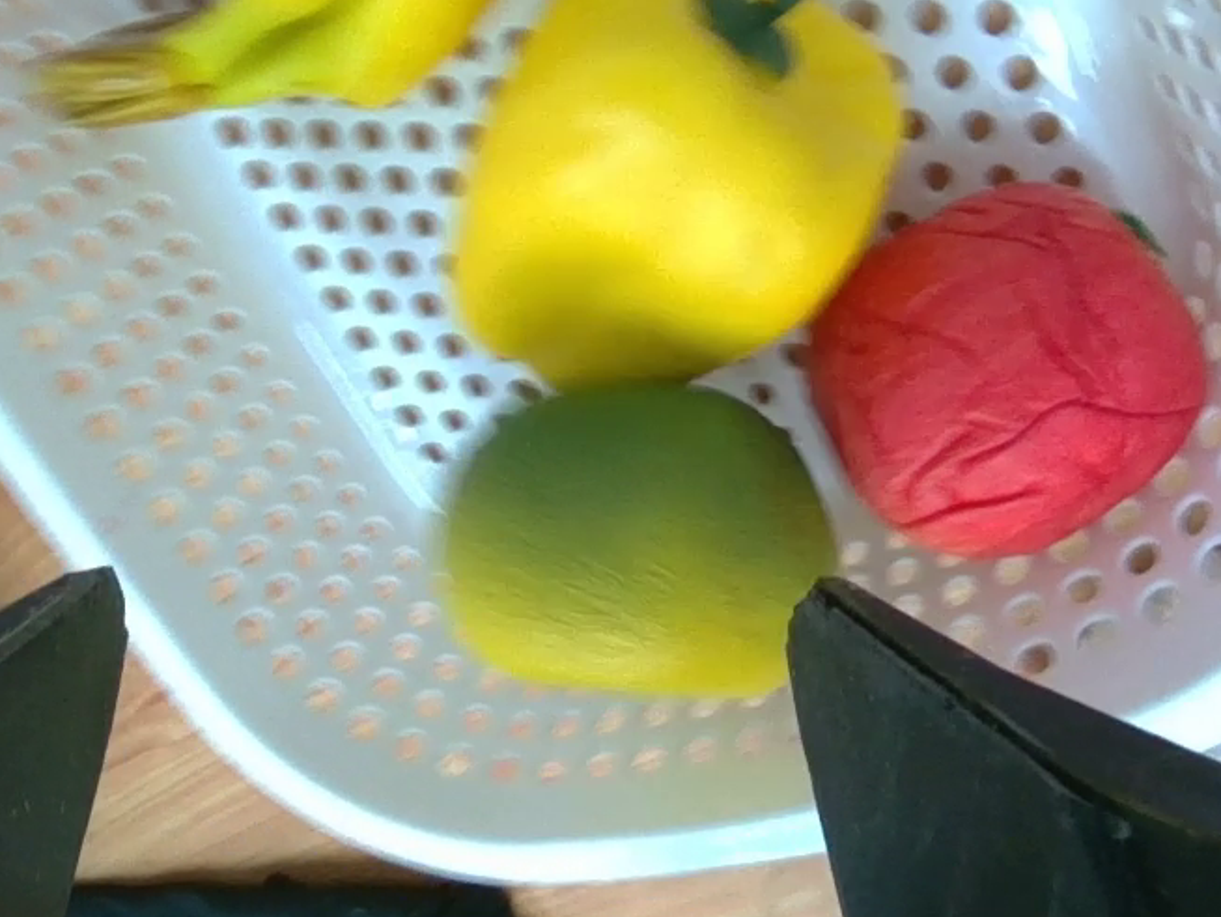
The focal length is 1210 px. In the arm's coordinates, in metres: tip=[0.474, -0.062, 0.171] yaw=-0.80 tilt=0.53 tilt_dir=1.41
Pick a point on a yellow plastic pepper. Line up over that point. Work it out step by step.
Yellow plastic pepper: at (676, 155)
Spot straight below the gripper: (609, 350)
Gap right in the picture ~ 0.012 m
Gap up in the picture ~ 0.040 m
Picture right, in the arm's axes = (cos(yaw), sin(yaw)) = (cos(-0.80), sin(-0.80)) = (0.697, -0.717)
Picture up, in the arm's axes = (-sin(yaw), cos(yaw)) = (0.717, 0.697)
Move = gap right * picture right + gap up * picture up = 0.012 * (0.697, -0.717) + 0.040 * (0.717, 0.697) = (0.037, 0.019) m
Target = tip + move = (0.474, -0.062) + (0.037, 0.019) = (0.511, -0.043) m
Distance to move = sqrt(0.037**2 + 0.019**2) = 0.042 m
Already lined up (within 0.02 m)? 0.042 >= 0.02, so no
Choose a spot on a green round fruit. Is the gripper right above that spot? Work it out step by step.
Green round fruit: at (639, 535)
Spot straight below the gripper: (609, 350)
Gap right in the picture ~ 0.012 m
Gap up in the picture ~ -0.025 m
Picture right, in the arm's axes = (cos(yaw), sin(yaw)) = (cos(-0.80), sin(-0.80)) = (0.697, -0.717)
Picture up, in the arm's axes = (-sin(yaw), cos(yaw)) = (0.717, 0.697)
Move = gap right * picture right + gap up * picture up = 0.012 * (0.697, -0.717) + (-0.025) * (0.717, 0.697) = (-0.010, -0.026) m
Target = tip + move = (0.474, -0.062) + (-0.010, -0.026) = (0.464, -0.088) m
Distance to move = sqrt((-0.010)**2 + (-0.026)**2) = 0.028 m
Lined up (within 0.02 m)? 0.028 >= 0.02, so no
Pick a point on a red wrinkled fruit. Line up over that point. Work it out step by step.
Red wrinkled fruit: at (1005, 366)
Spot straight below the gripper: (609, 350)
Gap right in the picture ~ 0.067 m
Gap up in the picture ~ 0.007 m
Picture right, in the arm's axes = (cos(yaw), sin(yaw)) = (cos(-0.80), sin(-0.80)) = (0.697, -0.717)
Picture up, in the arm's axes = (-sin(yaw), cos(yaw)) = (0.717, 0.697)
Move = gap right * picture right + gap up * picture up = 0.067 * (0.697, -0.717) + 0.007 * (0.717, 0.697) = (0.052, -0.043) m
Target = tip + move = (0.474, -0.062) + (0.052, -0.043) = (0.526, -0.105) m
Distance to move = sqrt(0.052**2 + (-0.043)**2) = 0.067 m
Already lined up (within 0.02 m)? 0.067 >= 0.02, so no
